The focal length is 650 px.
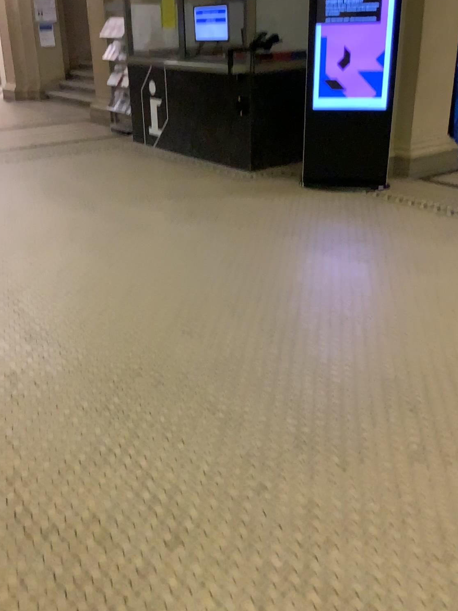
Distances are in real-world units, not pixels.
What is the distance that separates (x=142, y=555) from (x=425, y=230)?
137 inches

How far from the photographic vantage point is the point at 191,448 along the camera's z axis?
2.35 metres

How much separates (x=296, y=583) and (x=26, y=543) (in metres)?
0.81

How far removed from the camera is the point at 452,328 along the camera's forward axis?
3.21 m

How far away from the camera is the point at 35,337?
317cm

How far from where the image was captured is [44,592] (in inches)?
69.1

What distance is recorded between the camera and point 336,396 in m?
2.66

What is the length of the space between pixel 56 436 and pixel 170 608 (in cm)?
92

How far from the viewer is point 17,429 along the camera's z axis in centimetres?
246

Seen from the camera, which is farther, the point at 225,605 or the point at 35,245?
the point at 35,245

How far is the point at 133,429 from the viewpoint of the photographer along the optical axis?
2.46m

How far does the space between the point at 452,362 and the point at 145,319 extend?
150 cm

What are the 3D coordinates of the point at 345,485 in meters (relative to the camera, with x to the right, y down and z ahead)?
(0.38, 0.59, 2.16)

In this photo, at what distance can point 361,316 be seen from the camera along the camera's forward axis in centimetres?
336

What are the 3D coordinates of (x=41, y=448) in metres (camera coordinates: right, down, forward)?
(-0.68, 0.52, 2.35)

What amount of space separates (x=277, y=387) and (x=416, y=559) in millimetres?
1009

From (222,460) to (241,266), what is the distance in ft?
6.38

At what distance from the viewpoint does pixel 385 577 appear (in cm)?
180

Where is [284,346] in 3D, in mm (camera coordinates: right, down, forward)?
(258, 194, 3064)
